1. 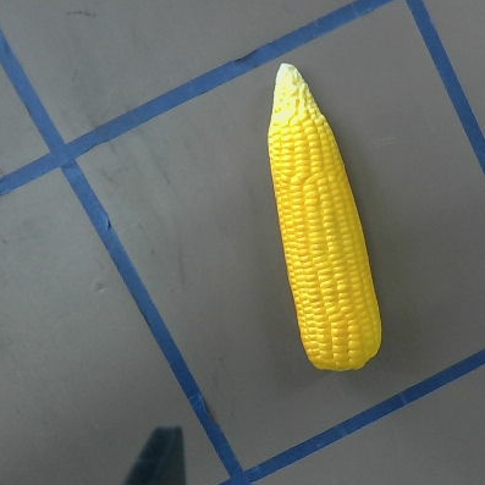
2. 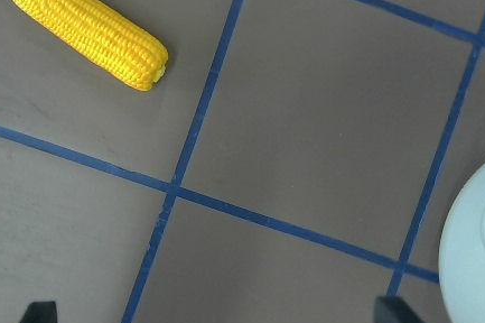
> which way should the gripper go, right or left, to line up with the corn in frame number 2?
left
